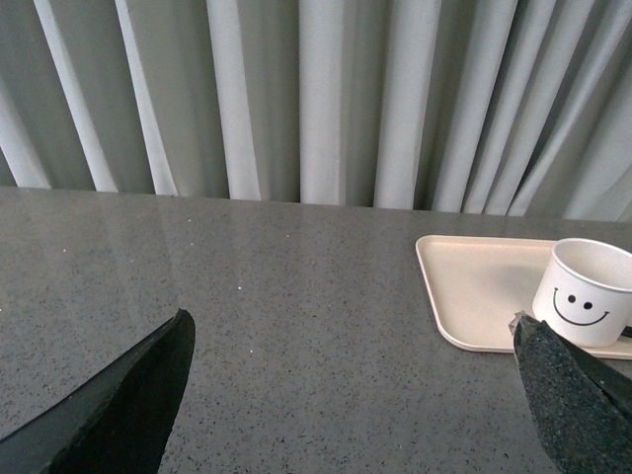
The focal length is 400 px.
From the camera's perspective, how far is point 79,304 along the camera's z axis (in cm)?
45.9

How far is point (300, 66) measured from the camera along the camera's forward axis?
57.4cm

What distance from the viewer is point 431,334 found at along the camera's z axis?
0.426m

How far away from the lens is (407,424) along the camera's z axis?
1.095ft

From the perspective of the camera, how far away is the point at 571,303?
39.2 centimetres

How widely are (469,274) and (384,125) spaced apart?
0.860 ft

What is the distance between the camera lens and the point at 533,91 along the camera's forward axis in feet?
1.814

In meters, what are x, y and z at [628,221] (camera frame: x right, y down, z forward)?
(0.534, -0.035, 0.664)

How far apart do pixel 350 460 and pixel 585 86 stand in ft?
1.884

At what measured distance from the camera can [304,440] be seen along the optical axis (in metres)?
0.319

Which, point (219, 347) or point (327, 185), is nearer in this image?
point (219, 347)

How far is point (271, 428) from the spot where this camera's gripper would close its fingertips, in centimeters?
26.8

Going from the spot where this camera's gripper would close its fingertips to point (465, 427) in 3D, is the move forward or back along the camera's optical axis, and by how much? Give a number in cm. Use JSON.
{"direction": "forward", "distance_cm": 23.1}

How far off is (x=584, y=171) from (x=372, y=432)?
0.569 m

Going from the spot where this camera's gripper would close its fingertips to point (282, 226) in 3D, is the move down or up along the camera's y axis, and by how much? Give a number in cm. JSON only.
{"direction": "up", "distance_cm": 4.6}

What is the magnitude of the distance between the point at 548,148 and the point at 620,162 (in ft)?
0.368

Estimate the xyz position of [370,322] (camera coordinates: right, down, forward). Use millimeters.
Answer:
(62, 89, 440)

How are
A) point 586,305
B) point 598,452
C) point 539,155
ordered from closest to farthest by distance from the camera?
point 598,452 < point 586,305 < point 539,155

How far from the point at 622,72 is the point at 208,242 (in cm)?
63.8

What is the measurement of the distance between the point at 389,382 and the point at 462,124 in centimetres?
41.4

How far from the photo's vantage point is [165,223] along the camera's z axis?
63.2 centimetres

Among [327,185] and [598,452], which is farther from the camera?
[327,185]

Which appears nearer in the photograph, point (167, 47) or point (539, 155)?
point (167, 47)

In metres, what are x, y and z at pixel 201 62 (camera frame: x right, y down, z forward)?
(-0.175, -0.279, 0.608)

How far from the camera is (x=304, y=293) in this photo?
483mm

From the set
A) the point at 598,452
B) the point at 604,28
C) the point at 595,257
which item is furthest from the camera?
the point at 604,28

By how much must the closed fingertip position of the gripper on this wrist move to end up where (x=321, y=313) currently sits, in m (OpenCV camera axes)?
(-0.001, 0.060, 0.350)
